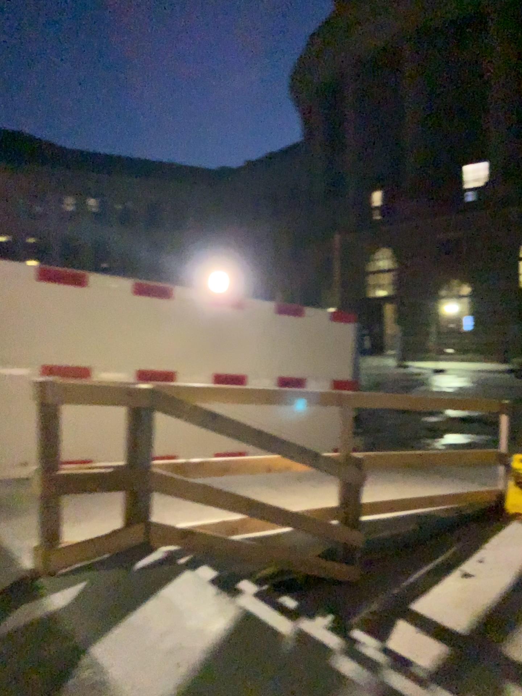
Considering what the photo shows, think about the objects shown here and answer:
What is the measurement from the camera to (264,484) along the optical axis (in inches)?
176

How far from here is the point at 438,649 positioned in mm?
3736

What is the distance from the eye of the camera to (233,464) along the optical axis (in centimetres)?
430

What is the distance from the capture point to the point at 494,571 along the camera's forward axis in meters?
4.80

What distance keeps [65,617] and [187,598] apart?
22.6 inches

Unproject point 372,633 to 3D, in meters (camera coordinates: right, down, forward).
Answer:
(0.75, 1.95, 3.90)

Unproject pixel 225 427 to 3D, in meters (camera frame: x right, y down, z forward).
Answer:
(-0.23, 0.59, 3.98)

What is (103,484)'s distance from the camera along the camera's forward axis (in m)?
3.50

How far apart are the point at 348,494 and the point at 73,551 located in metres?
2.26

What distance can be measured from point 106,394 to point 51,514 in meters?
0.73

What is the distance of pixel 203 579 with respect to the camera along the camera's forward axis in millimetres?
3131

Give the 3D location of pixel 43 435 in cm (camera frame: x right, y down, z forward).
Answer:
(-120, 52, 324)

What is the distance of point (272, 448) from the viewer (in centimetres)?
426

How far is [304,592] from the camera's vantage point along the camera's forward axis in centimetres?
429

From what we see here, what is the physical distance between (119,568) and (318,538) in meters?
1.93

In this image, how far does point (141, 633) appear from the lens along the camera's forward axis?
8.36 feet
